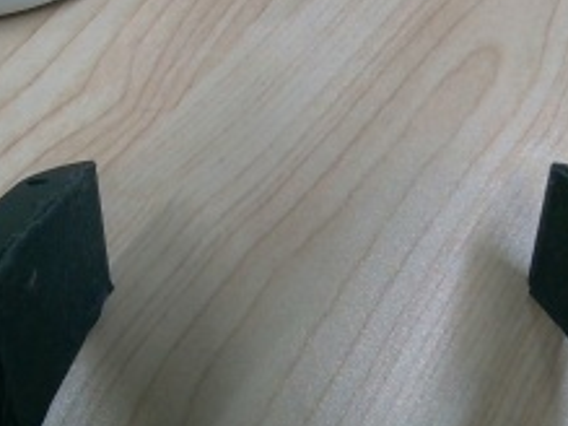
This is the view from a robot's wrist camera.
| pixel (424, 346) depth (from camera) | 9.9 cm |
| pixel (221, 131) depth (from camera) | 11.6 cm |
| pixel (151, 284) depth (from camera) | 10.3 cm |
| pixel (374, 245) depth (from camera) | 10.7 cm |
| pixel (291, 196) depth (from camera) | 11.1 cm |
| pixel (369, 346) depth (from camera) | 9.9 cm |
